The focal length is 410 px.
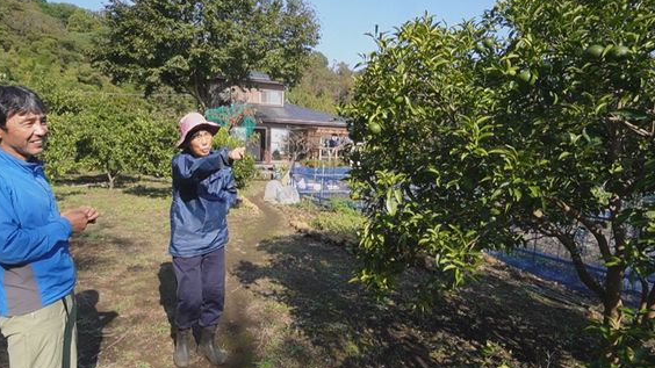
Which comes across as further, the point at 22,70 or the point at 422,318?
the point at 22,70

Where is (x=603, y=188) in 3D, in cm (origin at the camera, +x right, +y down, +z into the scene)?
(146, 3, 223)

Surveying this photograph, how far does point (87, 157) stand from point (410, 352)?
37.9 ft

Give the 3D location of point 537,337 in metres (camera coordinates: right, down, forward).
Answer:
(2.20, 1.62, 4.32)

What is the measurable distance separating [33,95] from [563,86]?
2526 millimetres

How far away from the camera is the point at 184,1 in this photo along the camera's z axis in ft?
74.7

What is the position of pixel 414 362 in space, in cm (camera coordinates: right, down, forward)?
(75, 157, 354)

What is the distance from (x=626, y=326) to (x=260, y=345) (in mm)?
2834

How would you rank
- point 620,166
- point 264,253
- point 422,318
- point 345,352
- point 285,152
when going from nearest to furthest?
point 620,166
point 345,352
point 422,318
point 264,253
point 285,152

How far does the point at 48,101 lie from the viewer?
802 inches

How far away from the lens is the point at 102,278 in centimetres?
509

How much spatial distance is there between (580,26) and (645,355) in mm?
1730

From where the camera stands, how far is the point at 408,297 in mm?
5122

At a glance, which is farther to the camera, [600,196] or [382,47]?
[382,47]

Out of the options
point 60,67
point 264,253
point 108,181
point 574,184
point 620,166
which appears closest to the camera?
point 620,166

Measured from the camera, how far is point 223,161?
115 inches

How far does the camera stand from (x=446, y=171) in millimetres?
2401

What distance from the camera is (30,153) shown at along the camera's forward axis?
195 centimetres

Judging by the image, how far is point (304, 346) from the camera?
3709 millimetres

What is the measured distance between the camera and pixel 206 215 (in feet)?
10.2

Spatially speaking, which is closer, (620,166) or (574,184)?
(620,166)

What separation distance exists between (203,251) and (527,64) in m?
2.46

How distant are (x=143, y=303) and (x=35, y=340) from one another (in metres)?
2.72
